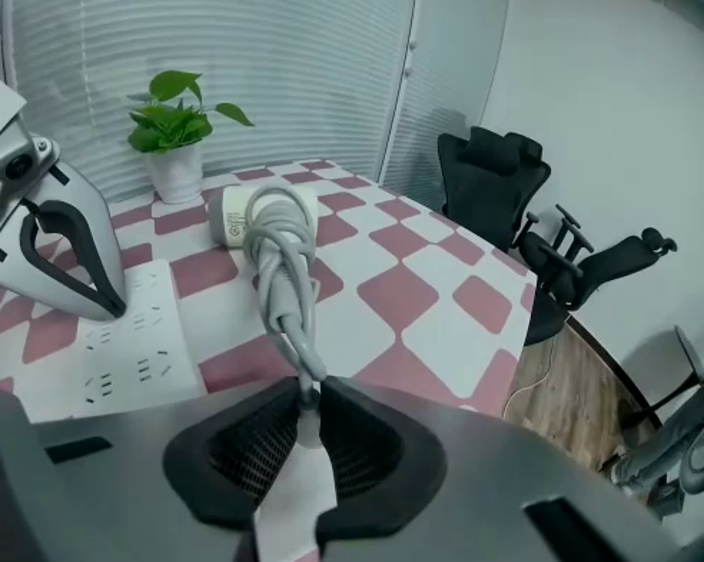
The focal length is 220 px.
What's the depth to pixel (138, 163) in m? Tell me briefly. 0.281 m, roughly.
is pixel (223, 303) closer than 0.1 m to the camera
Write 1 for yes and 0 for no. 0
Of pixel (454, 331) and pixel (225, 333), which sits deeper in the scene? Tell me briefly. Farther: pixel (454, 331)
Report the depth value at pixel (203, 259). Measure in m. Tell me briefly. Roughly 0.207 m from the viewpoint.
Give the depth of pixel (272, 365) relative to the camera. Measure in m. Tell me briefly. About 0.149 m.
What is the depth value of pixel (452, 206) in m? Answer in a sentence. It's 0.944 m away.
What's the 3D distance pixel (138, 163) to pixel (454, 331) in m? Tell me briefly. Close to 0.624 m.
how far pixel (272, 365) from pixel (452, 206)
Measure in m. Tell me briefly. 1.036 m
